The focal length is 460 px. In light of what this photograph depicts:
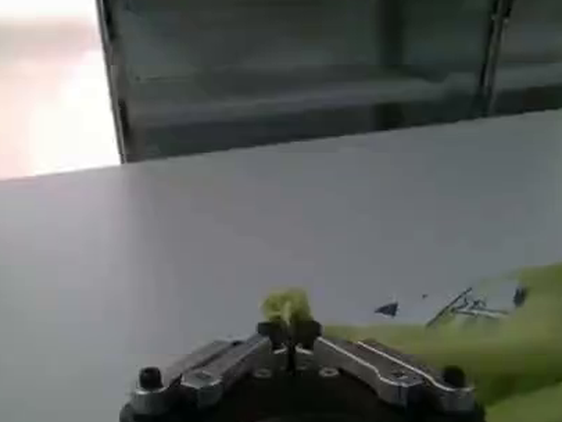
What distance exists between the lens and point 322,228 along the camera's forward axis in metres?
0.406

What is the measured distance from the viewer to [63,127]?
1534mm

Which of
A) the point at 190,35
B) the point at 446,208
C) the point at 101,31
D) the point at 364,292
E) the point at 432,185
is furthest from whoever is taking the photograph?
the point at 190,35

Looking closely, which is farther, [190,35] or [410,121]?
[410,121]

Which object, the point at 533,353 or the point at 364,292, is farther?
the point at 364,292

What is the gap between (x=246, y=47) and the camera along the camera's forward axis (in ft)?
4.723

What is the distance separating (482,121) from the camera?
73.3cm

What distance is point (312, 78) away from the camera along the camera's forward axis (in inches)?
54.09

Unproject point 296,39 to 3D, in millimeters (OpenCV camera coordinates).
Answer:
(48, -554, 1488)

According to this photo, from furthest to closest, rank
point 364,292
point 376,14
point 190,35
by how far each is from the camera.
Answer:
point 376,14, point 190,35, point 364,292

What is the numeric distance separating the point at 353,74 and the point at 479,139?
2.862ft

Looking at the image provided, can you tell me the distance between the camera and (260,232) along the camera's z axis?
0.401 meters

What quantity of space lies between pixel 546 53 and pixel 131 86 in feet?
5.191

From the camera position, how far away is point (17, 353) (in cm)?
26.4

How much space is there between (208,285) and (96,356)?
3.63 inches

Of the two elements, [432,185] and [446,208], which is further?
[432,185]

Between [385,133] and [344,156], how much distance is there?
0.396 feet

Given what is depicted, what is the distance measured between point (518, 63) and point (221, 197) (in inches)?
63.13

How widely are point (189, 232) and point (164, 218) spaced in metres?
0.038

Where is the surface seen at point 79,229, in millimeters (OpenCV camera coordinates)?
(-183, 17, 406)

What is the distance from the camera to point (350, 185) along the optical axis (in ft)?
1.625

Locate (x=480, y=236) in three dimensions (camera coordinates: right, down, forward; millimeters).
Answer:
(168, 22, 392)

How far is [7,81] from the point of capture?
4.697 ft
